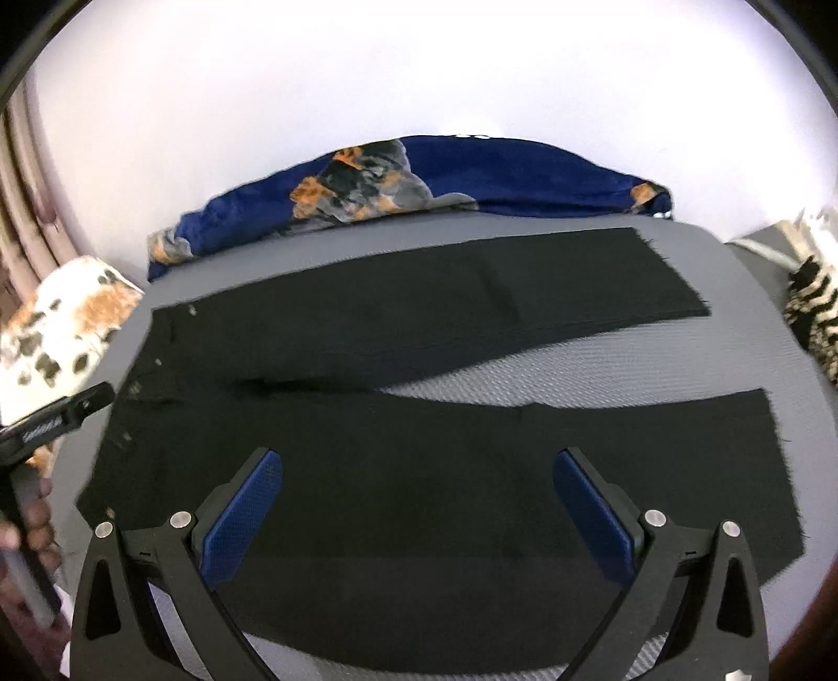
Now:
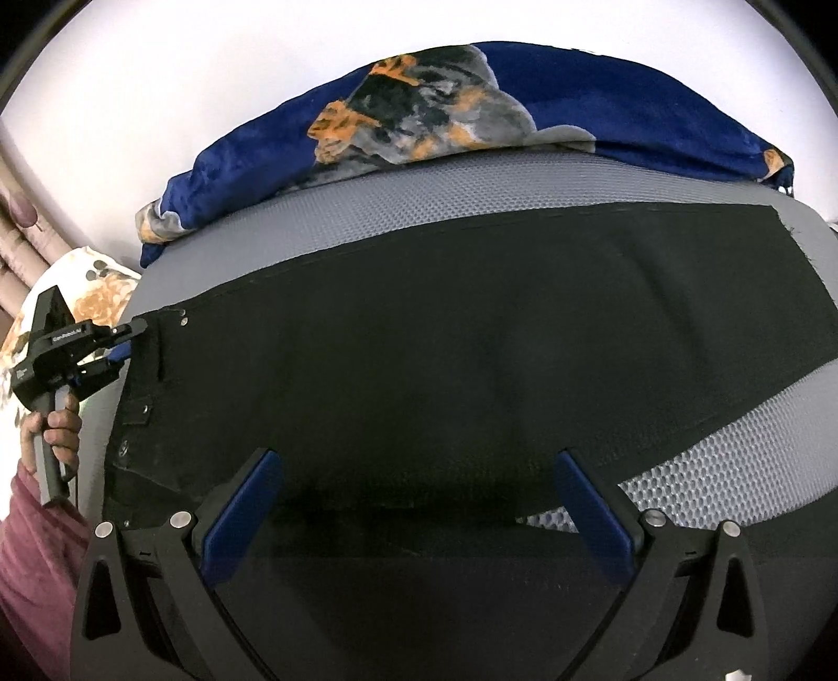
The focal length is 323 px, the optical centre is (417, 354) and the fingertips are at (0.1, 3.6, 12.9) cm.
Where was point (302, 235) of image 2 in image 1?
[281, 264]
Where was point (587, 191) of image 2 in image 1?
[462, 235]
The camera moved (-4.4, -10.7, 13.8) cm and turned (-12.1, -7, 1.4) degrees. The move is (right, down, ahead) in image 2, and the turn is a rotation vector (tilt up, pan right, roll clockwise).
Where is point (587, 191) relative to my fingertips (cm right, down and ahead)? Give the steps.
In image 1: (462, 235)
Lens distortion: too large to triangulate
Depth ≈ 22.9 cm
Right of the camera ≈ 15.0 cm
Down from the camera ≈ -14.3 cm
Offset = (right, down, depth) - fingertips = (15.0, -14.3, 22.9) - (0.1, 3.6, 12.9) = (14.9, -17.9, 10.0) cm
Between the fingers? no
